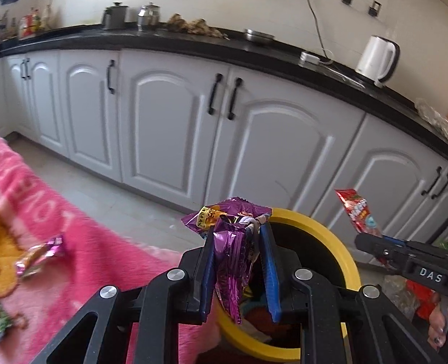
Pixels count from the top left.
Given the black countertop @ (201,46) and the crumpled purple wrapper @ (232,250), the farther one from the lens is the black countertop.
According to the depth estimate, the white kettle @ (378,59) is 65.4 centimeters from the camera.
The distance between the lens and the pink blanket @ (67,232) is 22.4 centimeters.
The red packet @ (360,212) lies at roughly 20.8 centimeters from the camera.
